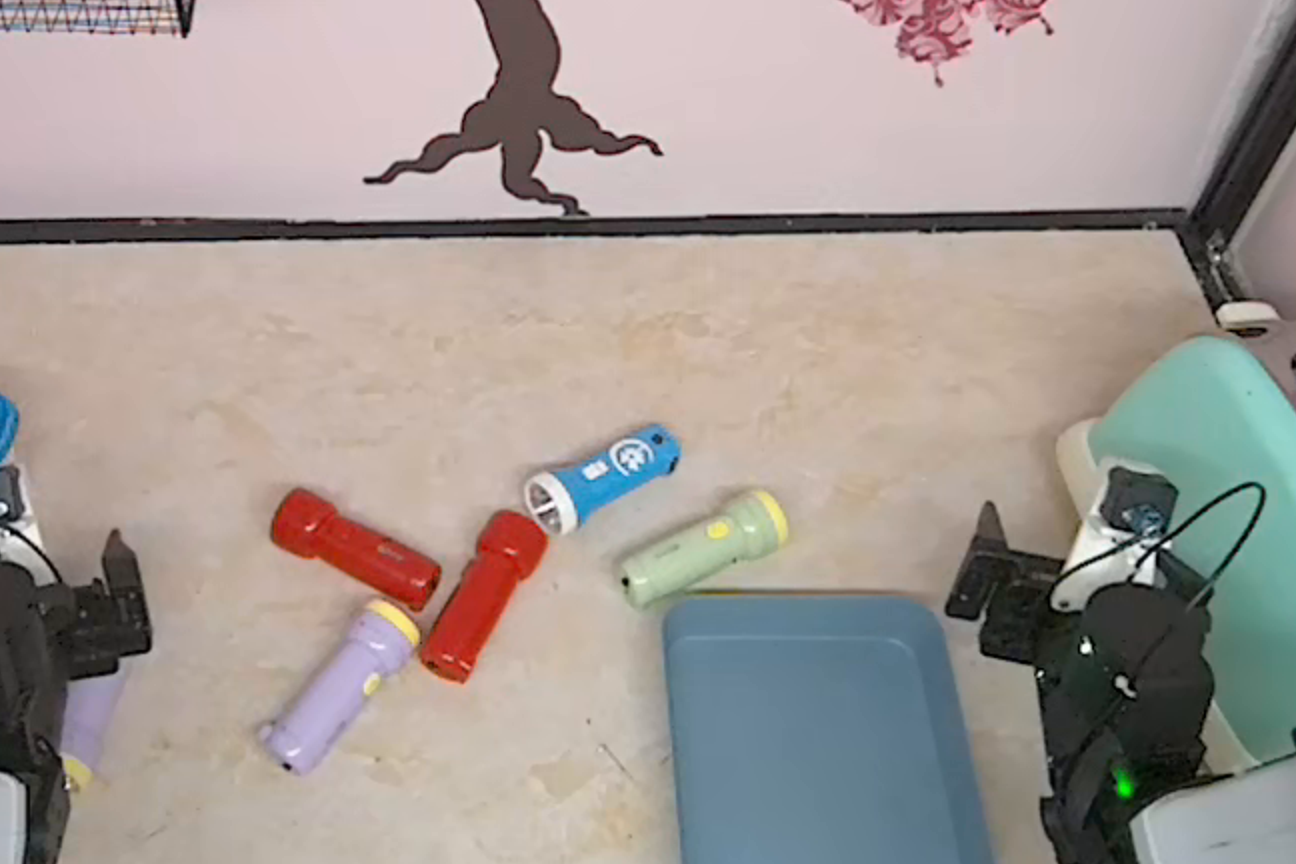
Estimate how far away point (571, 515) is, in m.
1.015
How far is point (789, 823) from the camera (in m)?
0.893
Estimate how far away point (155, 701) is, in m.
0.955
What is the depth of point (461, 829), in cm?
91.1
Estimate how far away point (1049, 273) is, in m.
1.224
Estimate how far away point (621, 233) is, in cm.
123.7
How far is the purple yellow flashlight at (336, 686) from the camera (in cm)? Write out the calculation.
Physical size: about 12.9 cm
Edges: (267, 763), (405, 610)
Size in pixels = sqrt((405 - 267)^2 + (763 - 610)^2) = 206 px
Focal length: about 1450 px
Distance from the camera = focal length * physical size / size in pixels = 1450 * 12.9 / 206 = 90.8 cm
